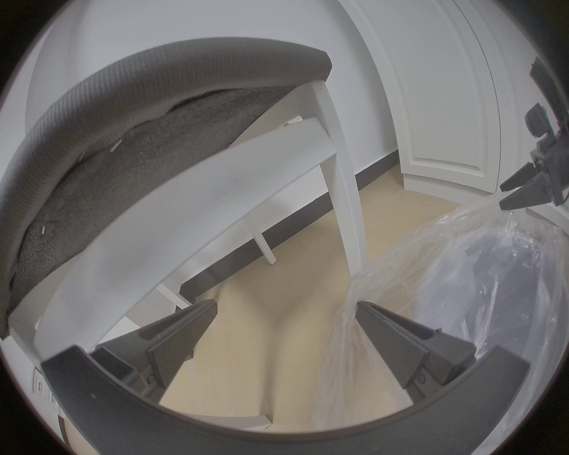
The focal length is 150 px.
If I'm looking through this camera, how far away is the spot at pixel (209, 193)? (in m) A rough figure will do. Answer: 0.07 m
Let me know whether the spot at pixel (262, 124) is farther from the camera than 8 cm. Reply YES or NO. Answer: YES
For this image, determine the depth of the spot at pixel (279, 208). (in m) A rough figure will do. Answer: 0.62 m
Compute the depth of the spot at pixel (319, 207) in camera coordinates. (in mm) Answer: 690 mm
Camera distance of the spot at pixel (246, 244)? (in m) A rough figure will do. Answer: 0.60 m
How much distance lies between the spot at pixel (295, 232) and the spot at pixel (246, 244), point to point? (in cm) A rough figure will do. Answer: 22 cm
